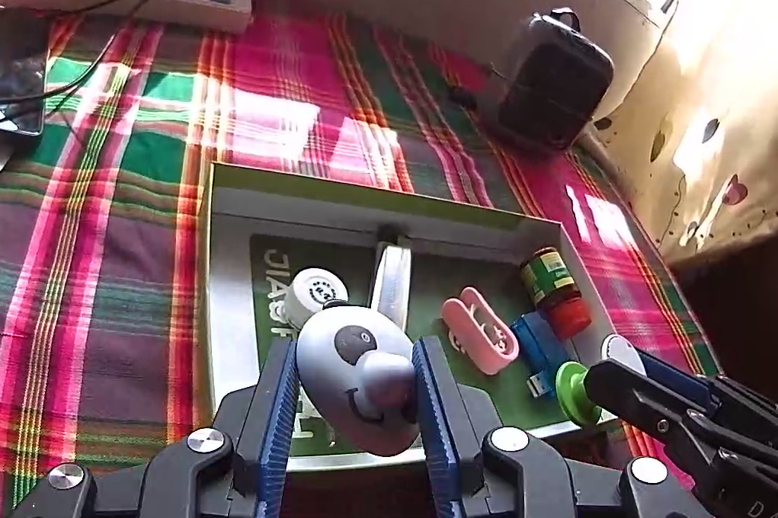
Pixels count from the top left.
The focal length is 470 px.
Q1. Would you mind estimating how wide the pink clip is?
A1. Approx. 2.9 cm.

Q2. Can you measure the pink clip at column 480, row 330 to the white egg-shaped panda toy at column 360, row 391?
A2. Approx. 14.5 cm.

